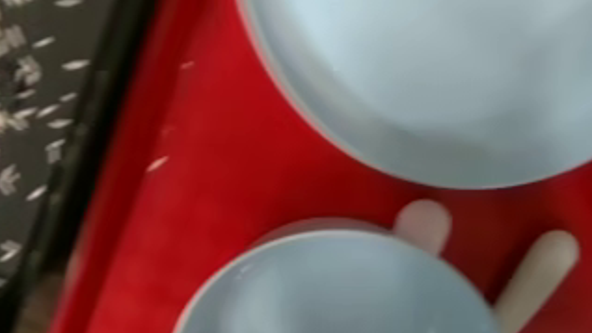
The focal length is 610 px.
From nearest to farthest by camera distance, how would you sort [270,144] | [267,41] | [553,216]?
1. [267,41]
2. [270,144]
3. [553,216]

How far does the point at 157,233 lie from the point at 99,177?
0.107 ft

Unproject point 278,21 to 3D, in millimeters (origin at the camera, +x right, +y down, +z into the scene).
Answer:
(-6, -51, 212)

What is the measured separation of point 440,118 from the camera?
23.8 centimetres

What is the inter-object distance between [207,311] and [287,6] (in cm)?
11.5

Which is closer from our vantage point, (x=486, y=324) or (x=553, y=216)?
(x=486, y=324)

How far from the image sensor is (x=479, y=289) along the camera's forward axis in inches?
10.67

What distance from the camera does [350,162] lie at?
0.242m

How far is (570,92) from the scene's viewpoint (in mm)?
243

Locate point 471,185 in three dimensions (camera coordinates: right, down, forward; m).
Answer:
(0.067, 0.007, 0.235)

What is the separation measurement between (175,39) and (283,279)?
10.6 centimetres

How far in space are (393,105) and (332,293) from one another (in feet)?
0.269

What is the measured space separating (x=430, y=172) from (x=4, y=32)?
0.533 feet

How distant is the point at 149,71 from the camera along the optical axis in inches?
8.10

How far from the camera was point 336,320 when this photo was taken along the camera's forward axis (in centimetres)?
25.8

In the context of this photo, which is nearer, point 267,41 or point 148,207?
point 267,41

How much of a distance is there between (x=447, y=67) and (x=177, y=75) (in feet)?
0.334

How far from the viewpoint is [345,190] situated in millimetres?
246

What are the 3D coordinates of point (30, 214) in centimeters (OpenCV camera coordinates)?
(-10.3, 1.9, 23.0)

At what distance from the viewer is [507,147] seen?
0.242 metres

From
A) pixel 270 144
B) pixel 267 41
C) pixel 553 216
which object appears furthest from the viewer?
pixel 553 216

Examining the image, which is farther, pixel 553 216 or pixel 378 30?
pixel 553 216

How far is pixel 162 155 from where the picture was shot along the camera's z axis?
9.04 inches
